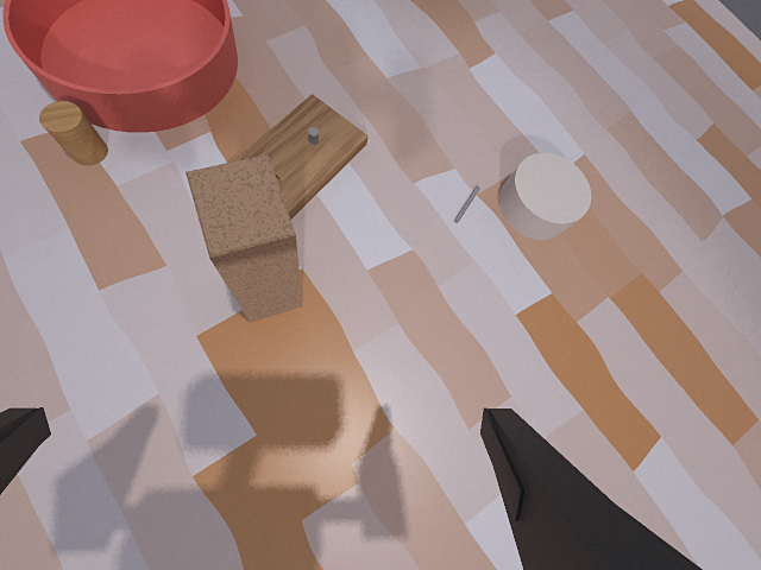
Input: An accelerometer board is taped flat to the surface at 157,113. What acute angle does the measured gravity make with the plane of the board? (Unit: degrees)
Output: 1
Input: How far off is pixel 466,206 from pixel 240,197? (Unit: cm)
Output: 16.6
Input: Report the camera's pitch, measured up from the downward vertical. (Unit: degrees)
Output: 21
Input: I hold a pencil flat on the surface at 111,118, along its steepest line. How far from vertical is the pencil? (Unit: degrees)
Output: 2
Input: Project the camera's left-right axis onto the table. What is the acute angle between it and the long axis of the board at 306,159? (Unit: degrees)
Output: 53
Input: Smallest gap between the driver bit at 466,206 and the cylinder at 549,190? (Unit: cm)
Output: 1.5
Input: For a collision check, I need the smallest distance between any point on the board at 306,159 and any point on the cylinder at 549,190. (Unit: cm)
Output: 9.7
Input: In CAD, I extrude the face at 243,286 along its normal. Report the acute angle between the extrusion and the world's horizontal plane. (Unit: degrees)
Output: 0
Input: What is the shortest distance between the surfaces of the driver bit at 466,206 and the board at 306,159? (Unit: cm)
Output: 7.8
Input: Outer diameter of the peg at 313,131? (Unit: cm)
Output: 0.6
